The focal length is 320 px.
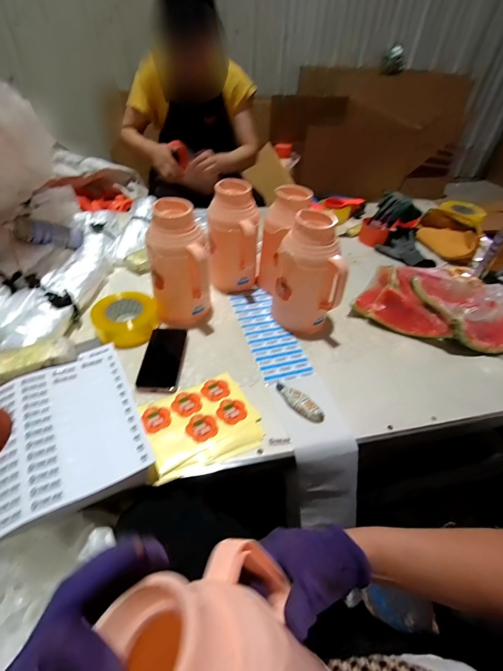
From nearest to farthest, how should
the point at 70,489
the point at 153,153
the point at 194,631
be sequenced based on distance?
1. the point at 194,631
2. the point at 70,489
3. the point at 153,153

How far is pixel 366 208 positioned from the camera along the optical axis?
4.093ft

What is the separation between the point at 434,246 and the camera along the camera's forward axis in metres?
1.070

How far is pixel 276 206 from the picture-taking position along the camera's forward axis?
0.724 meters

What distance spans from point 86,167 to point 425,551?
2073 mm

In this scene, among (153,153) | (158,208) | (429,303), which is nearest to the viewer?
(158,208)

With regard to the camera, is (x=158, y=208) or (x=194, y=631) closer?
(x=194, y=631)

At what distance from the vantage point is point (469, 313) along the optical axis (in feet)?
2.299

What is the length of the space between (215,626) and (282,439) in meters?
0.369

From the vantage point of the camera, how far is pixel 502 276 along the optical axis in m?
0.939

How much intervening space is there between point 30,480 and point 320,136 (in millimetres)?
2031

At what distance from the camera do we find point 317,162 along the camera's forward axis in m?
1.931

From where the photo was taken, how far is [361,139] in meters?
1.727

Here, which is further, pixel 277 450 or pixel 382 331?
pixel 382 331

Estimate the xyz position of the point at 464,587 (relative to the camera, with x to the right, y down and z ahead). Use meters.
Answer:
(0.210, 0.249, 0.318)

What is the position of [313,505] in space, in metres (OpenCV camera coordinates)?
(0.116, 0.317, 0.600)

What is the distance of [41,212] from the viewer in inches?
40.05

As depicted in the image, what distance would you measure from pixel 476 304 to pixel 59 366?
86.9 centimetres

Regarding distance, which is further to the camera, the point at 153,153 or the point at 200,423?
the point at 153,153

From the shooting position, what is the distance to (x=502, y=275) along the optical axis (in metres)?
0.940

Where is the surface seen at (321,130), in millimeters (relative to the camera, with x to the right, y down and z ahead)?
(390, -1144, 1801)

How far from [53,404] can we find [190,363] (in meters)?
0.245

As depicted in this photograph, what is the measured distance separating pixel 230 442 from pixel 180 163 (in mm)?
1038
